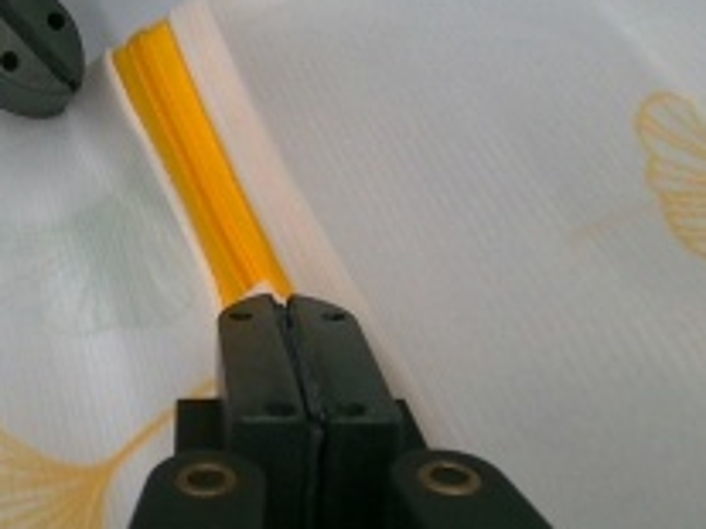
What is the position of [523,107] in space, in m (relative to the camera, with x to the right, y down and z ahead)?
(0.030, -0.028, 0.144)

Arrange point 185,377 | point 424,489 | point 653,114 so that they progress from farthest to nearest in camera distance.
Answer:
point 653,114 → point 185,377 → point 424,489

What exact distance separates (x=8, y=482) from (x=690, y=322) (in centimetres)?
11.4

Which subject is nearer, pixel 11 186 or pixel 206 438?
pixel 206 438

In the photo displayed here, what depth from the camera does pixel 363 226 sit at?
138 mm

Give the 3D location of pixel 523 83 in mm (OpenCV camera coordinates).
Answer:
(30, -33, 147)

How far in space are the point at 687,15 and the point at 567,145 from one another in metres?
0.04

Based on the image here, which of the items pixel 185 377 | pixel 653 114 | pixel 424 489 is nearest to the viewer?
pixel 424 489

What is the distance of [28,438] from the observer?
11.6 centimetres

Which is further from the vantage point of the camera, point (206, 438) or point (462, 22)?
point (462, 22)

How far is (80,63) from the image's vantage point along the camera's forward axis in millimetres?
135

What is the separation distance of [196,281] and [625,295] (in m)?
0.07

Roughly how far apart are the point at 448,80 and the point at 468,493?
98 mm

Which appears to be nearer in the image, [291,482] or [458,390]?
[291,482]

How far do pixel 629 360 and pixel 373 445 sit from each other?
68 millimetres

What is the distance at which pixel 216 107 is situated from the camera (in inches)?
5.66

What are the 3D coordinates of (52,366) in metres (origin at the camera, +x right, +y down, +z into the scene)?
(-0.052, 0.018, 0.122)

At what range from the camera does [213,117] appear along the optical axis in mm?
143

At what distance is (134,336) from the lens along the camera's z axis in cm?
12.6

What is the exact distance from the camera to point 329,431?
72 millimetres

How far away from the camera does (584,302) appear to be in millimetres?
131

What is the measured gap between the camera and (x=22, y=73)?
13.0 cm

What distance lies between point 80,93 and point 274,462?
0.10 m
